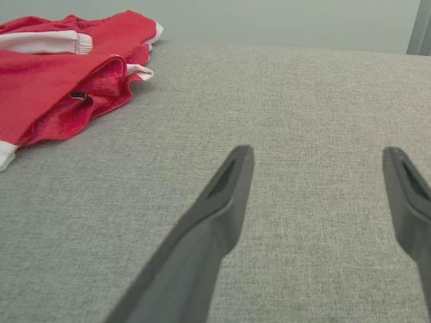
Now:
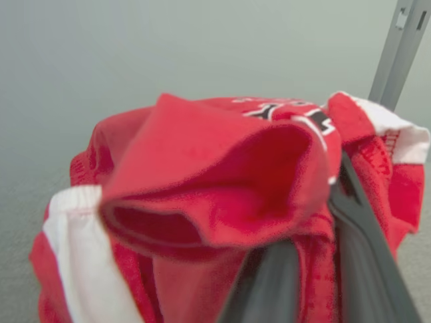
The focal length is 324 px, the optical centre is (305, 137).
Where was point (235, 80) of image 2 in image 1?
[292, 4]
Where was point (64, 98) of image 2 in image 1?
hidden
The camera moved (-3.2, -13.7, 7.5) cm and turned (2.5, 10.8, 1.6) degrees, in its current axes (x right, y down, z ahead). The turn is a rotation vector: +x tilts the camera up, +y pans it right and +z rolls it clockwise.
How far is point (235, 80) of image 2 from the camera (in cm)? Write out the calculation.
Match in image 1: (292, 4)
Lens distortion: small
With the camera's turn undone = (292, 4) rotated by (-2.5, -10.8, -1.6) degrees = (227, 18)
Shift in y = 18 − 80 = -62 px
Pixels from centre = 18 − 137 = -119 px
Depth = (focal length × move down − pixels from centre × move ahead) ÷ shift = (324 × (-13.7) − (-119) × 7.5) ÷ (-62) = (-4438.8 − (-892.5)) ÷ (-62) = -3546.3 ÷ (-62) = 57.2 cm
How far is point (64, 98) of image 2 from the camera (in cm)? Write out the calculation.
Match in image 1: hidden, so can't triangulate
Depth by eye ≈ 54.8 cm
